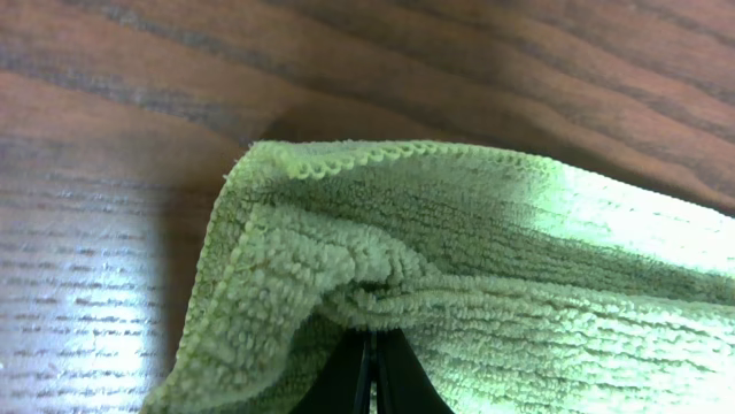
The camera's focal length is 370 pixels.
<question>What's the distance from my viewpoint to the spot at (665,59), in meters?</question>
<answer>around 0.115 meters</answer>
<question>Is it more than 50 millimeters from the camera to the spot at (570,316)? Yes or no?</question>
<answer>yes</answer>
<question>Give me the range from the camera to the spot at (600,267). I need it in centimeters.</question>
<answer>around 11.3 centimeters</answer>
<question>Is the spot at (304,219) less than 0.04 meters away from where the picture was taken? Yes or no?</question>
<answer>no</answer>
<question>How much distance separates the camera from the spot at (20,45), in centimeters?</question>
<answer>around 7.0 centimeters</answer>
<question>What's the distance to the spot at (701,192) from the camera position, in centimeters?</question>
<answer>around 12.9 centimeters</answer>
